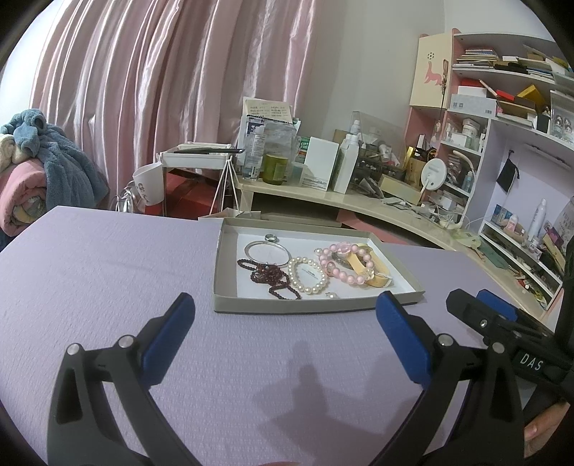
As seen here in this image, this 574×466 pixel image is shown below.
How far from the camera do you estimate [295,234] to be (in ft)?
1.329

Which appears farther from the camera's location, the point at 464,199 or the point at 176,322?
the point at 464,199

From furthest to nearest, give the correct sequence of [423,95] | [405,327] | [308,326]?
[423,95] > [308,326] > [405,327]

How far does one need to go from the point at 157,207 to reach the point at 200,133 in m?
0.439

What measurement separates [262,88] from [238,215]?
26.48 inches

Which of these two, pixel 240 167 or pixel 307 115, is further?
pixel 307 115

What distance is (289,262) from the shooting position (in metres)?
0.328

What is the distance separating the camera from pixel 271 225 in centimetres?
39.1

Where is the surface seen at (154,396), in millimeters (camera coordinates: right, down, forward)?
(-107, 132, 118)

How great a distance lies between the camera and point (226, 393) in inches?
5.62

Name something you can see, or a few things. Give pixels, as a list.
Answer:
- thin silver bangle [267, 252]
- dark red bead necklace [272, 277]
- yellow watch [375, 270]
- white pearl bracelet [309, 276]
- pink bead bracelet [342, 263]
- round mirror [435, 174]

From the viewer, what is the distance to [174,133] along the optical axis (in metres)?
0.846

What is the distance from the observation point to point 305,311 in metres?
0.240

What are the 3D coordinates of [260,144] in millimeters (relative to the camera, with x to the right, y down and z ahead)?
(-82, -289, 664)

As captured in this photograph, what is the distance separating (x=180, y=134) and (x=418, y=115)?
4.415 feet

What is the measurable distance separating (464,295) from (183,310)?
17.3 centimetres

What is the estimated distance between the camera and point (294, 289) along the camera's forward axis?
27.7 centimetres

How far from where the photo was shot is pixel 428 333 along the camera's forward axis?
68 millimetres
